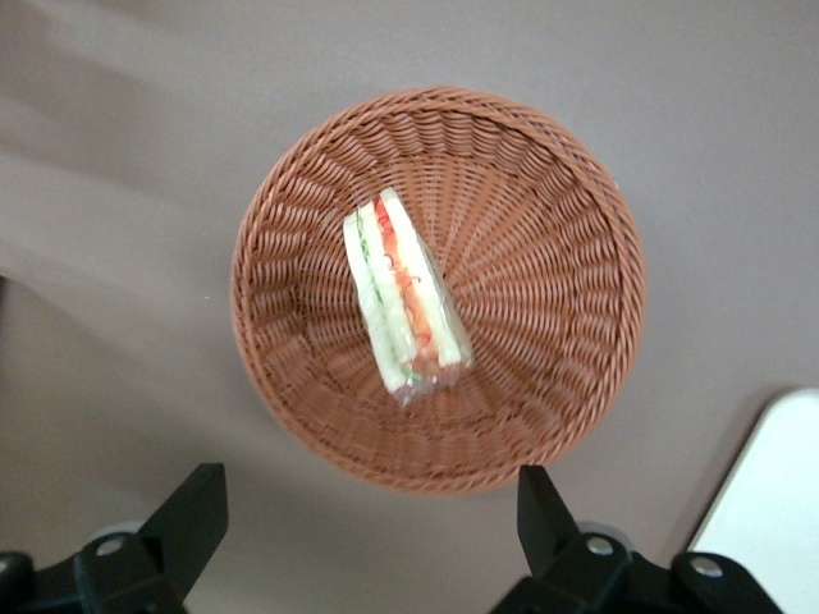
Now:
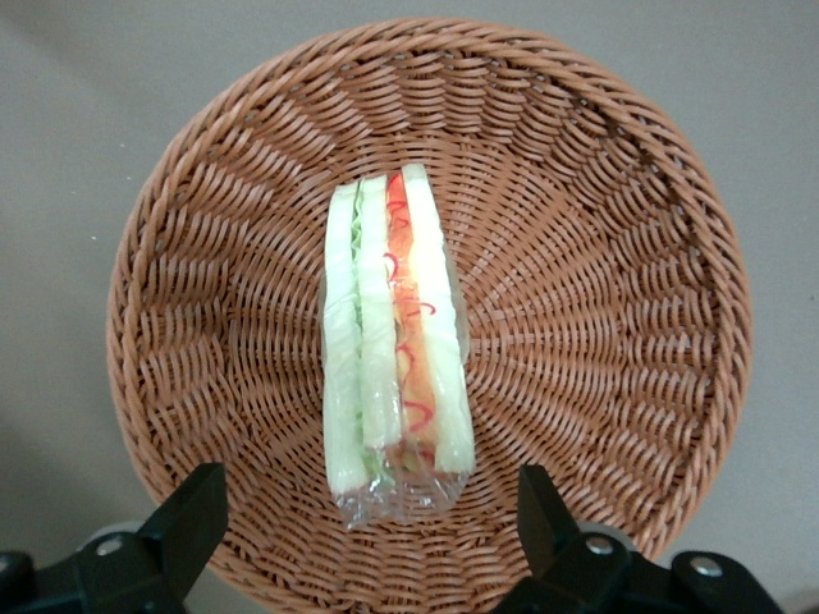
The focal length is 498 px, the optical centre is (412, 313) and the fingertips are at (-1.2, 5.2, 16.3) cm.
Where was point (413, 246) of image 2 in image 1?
[398, 244]
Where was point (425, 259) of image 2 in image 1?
[407, 250]
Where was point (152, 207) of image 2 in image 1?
[248, 236]
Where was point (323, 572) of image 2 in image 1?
[388, 449]
